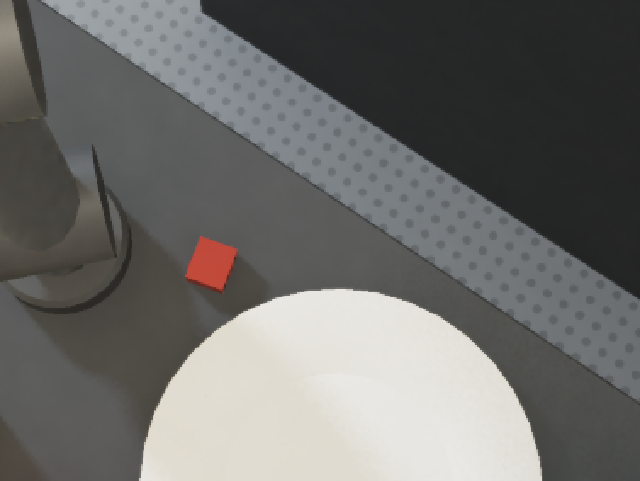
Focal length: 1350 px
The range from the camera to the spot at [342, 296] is 90.3 centimeters.
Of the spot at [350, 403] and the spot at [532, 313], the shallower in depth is the spot at [350, 403].
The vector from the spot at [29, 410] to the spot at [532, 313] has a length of 95.9 centimeters.
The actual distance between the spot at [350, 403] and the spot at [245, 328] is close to 8.6 centimeters.
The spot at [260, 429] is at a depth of 89.4 centimeters.
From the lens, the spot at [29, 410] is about 89.3 centimeters away.
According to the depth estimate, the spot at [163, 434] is 87.9 centimeters from the camera.
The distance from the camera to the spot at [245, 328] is 89.6 centimeters.
